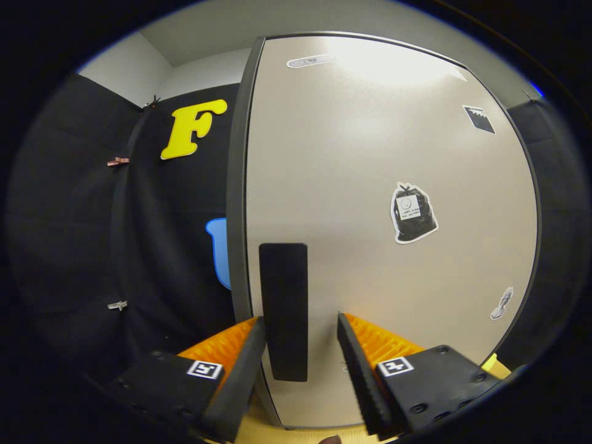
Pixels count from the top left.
The depth at the spot at [452, 292] is 15 centimetres.
In the comparison between the spot at [289, 166] and the spot at [243, 339], the closer to the camera is the spot at [243, 339].
The z-distance from the camera to the spot at [334, 132] is 16 centimetres.
The camera sees the spot at [336, 121] at a depth of 16 centimetres.
The photo places the spot at [215, 179] at a depth of 67 centimetres.
The range from the camera to the spot at [214, 302] is 60 centimetres.
Between the spot at [214, 302] and the spot at [215, 179], the distance is 50 centimetres.
